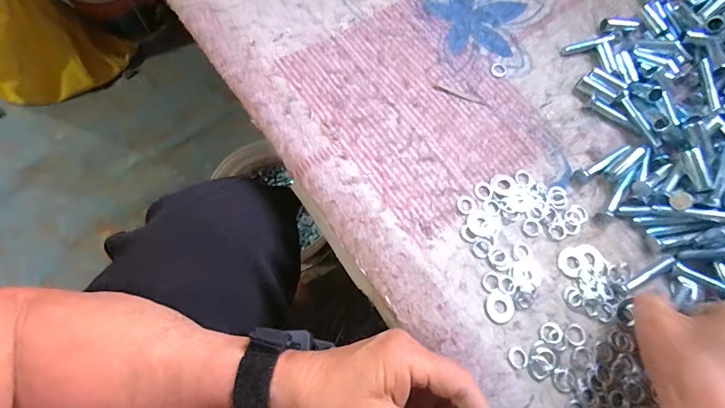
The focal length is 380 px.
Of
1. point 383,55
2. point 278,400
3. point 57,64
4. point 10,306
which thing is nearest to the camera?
point 278,400

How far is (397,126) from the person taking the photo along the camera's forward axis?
0.319m

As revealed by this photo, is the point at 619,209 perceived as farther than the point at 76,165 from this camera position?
No

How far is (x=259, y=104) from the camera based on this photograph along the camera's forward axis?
31.2cm

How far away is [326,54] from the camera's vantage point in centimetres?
34.0

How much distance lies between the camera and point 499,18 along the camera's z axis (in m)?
0.363

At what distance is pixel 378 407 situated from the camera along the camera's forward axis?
209 mm

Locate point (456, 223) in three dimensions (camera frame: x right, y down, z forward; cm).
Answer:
(7.4, 1.5, 29.9)

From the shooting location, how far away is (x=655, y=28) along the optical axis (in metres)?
0.363

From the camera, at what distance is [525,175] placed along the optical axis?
12.51 inches

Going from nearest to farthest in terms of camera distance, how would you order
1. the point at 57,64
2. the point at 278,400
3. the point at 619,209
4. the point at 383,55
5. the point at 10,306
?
1. the point at 278,400
2. the point at 10,306
3. the point at 619,209
4. the point at 383,55
5. the point at 57,64

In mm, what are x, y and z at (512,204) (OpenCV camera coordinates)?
(122, 0, 308)

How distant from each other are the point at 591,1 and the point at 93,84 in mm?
939

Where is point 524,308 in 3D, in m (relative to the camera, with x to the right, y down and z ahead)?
(0.119, 0.076, 0.283)

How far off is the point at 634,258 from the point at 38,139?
3.373 ft

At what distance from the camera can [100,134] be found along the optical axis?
80.1 centimetres

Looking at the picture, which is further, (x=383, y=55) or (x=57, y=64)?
(x=57, y=64)

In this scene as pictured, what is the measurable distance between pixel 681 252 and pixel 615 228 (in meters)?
0.050

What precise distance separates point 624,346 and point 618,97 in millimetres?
208

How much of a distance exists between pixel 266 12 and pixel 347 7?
7.6 centimetres

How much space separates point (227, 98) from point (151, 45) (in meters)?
0.232

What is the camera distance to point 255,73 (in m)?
0.319
